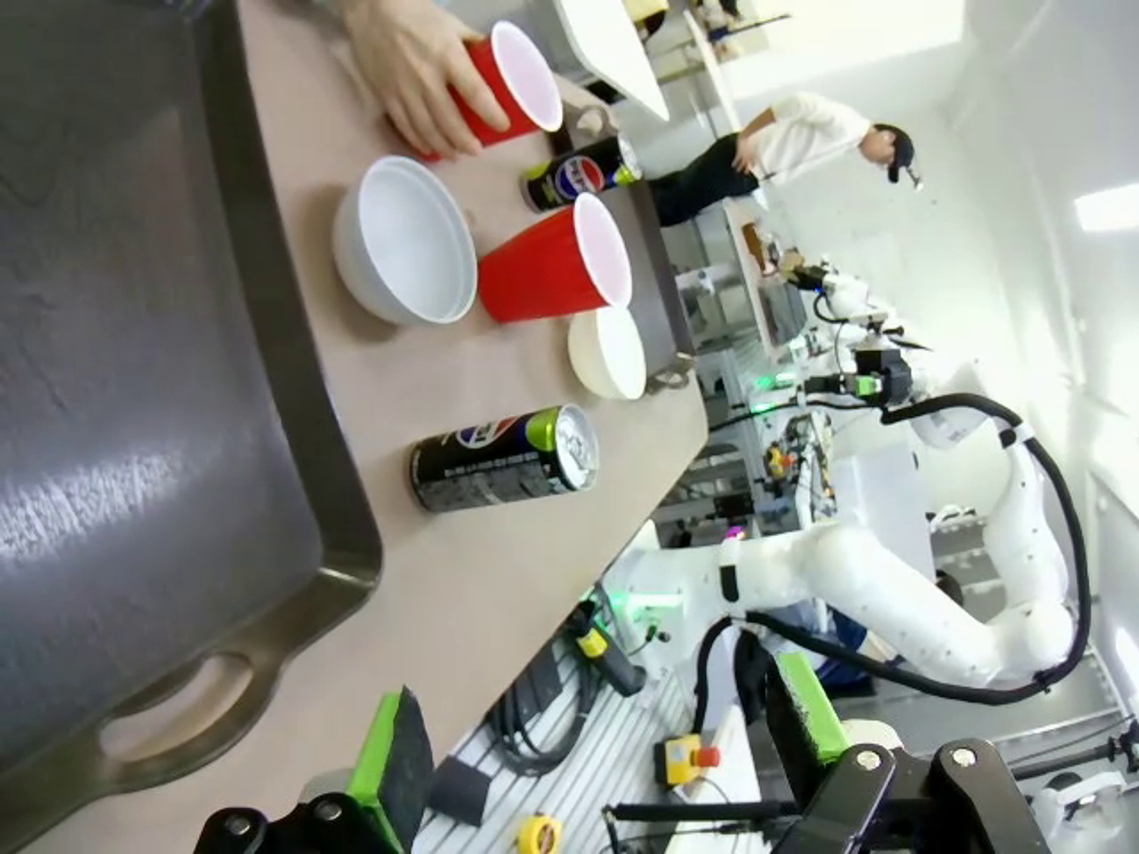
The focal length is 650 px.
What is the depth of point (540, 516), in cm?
59.3
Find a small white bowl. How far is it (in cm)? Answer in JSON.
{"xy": [401, 235], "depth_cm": 43.2}
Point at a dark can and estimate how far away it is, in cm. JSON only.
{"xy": [536, 454], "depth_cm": 37.6}
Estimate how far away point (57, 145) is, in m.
0.220
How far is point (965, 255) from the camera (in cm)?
360.0
